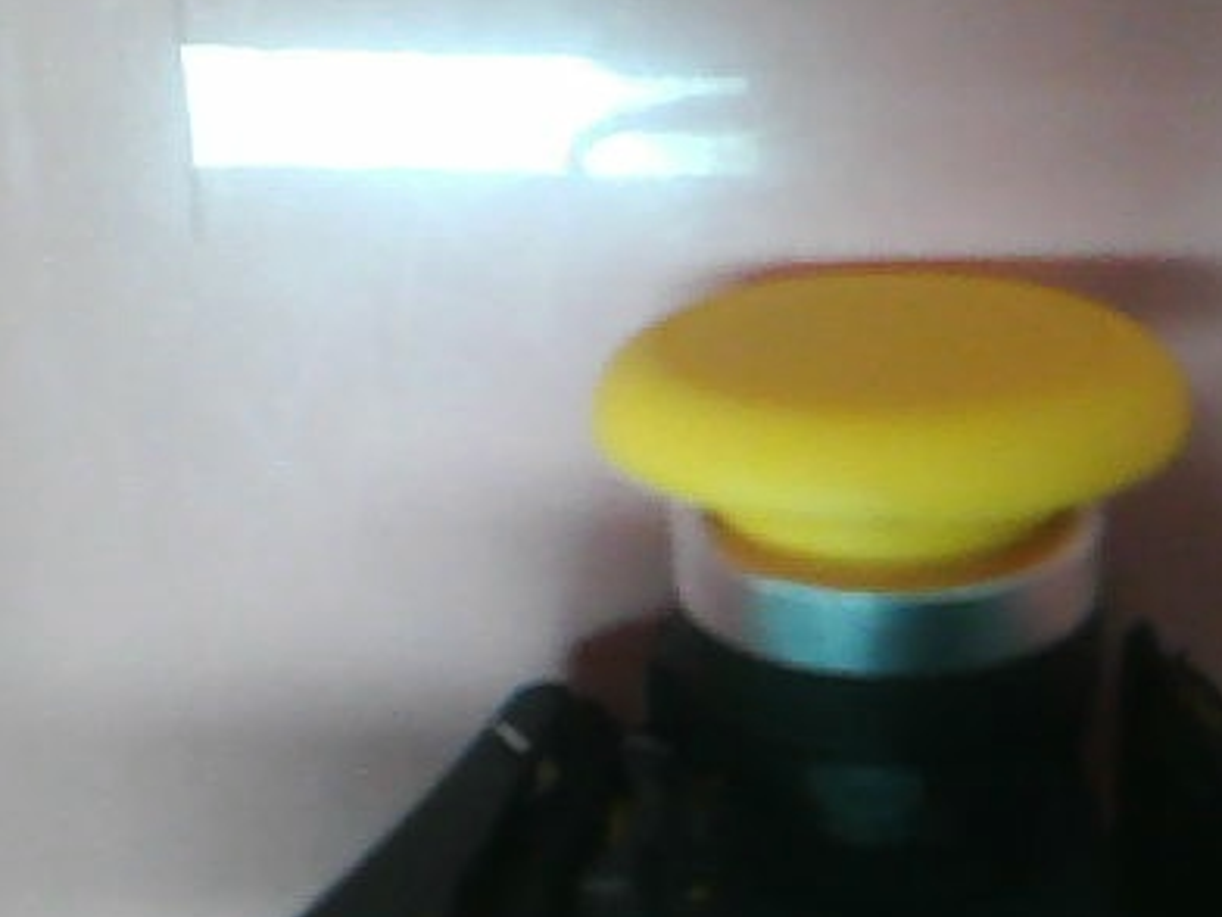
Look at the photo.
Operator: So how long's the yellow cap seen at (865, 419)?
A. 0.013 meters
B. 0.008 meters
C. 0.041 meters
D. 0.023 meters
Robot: C
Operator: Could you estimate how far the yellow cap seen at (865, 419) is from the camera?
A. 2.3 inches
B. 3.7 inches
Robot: B
